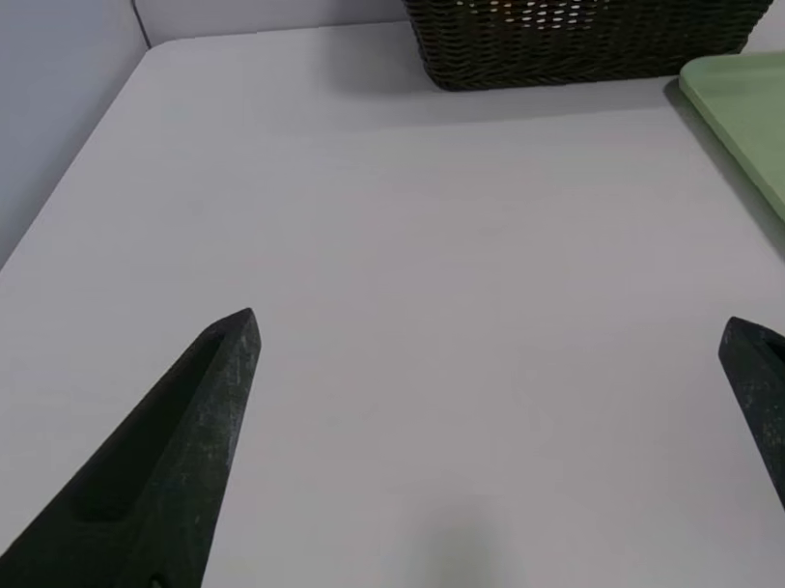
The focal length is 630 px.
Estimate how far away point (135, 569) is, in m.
0.070
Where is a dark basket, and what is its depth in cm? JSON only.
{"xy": [495, 42], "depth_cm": 42.4}
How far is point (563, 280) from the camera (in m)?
0.305
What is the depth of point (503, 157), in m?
0.387
